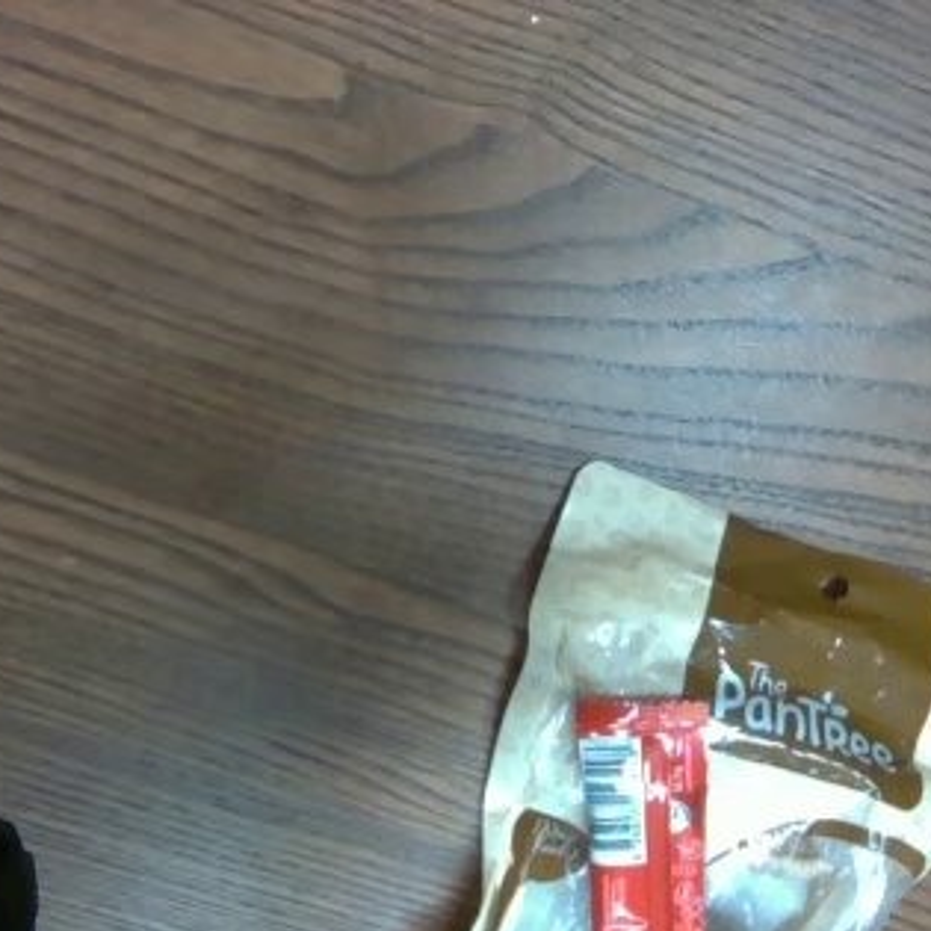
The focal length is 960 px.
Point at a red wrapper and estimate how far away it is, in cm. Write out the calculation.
Location: (636, 734)
Edges: (592, 880), (704, 880)
Size in pixels = 704 - 592 = 112 px
Real size: about 2.9 cm
Depth = focal length * real size / size in pixels = 960 * 2.9 / 112 = 24.9 cm
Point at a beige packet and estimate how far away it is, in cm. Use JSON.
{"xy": [873, 684], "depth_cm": 25.8}
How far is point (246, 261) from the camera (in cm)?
25.0
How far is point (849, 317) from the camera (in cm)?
26.2
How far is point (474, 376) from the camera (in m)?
0.26
